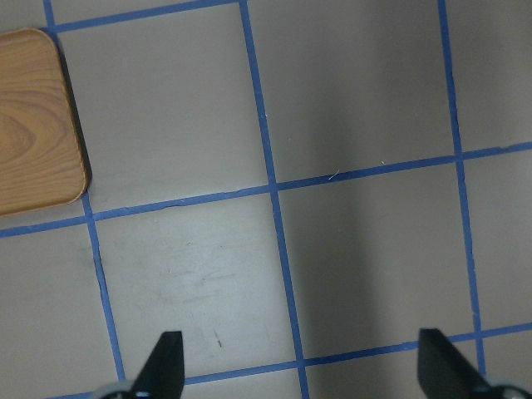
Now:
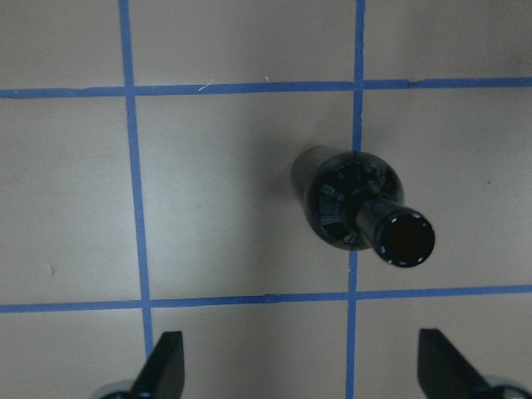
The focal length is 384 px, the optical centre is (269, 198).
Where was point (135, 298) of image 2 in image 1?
[291, 360]
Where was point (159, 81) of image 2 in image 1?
[296, 177]
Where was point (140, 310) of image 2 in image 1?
[295, 370]
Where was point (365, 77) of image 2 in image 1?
[463, 150]
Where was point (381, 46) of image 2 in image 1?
[473, 124]
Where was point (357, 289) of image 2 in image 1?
[482, 329]
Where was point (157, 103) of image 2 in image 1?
[296, 194]
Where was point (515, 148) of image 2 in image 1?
out of view
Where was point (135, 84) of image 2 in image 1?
[277, 181]
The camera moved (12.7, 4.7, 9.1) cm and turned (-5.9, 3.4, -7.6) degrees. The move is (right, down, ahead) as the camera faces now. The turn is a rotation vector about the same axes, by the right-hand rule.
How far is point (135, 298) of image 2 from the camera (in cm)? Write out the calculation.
In image 1: (291, 360)
Lens distortion: small
Without the rotation = (291, 360) rotated by (5.9, -3.4, 7.6) degrees = (250, 315)
Shift in x = 250 - 135 = 115 px
Pixels from centre = 250 - 269 = -19 px
Depth = (focal length * move right - pixels from centre * move ahead) / shift = (384 * 12.7 - (-19) * 9.1) / 115 = (4876.8 - (-172.9)) / 115 = 5049.7 / 115 = 43.9 cm
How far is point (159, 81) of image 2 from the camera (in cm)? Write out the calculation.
In image 1: (296, 177)
Lens distortion: small
Without the rotation = (296, 177) rotated by (5.9, -3.4, 7.6) degrees = (279, 139)
Shift in x = 279 - 159 = 120 px
Pixels from centre = 279 - 269 = 10 px
Depth = (focal length * move right - pixels from centre * move ahead) / shift = (384 * 12.7 - 10 * 9.1) / 120 = (4876.8 - 91) / 120 = 4785.8 / 120 = 39.9 cm
